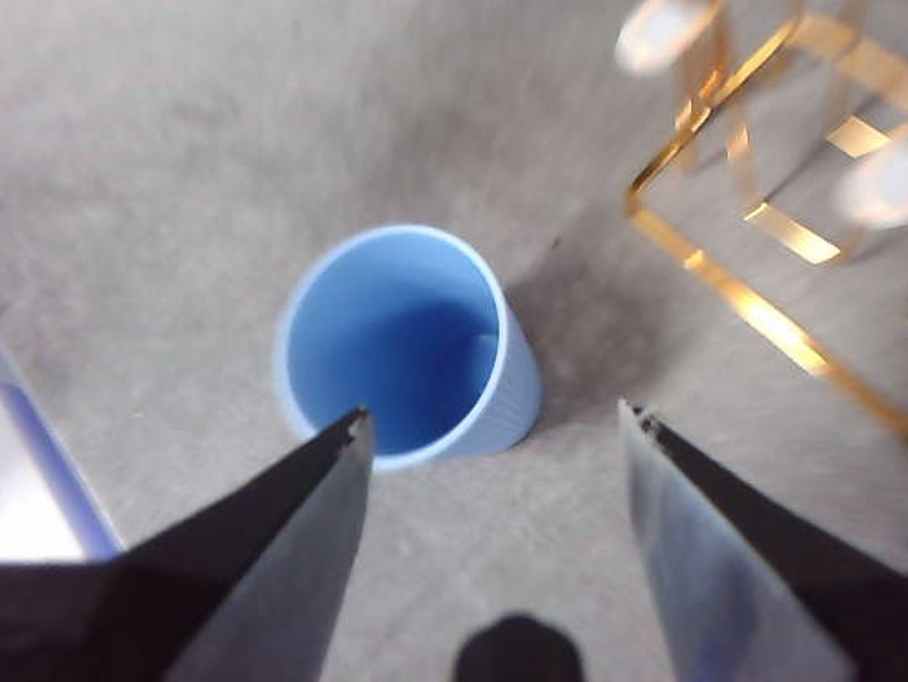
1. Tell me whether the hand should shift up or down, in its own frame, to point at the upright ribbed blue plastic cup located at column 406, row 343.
down
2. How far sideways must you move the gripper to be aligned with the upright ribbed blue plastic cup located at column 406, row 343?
left by 4.4 centimetres
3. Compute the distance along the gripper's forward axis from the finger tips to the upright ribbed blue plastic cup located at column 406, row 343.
approx. 17.3 centimetres
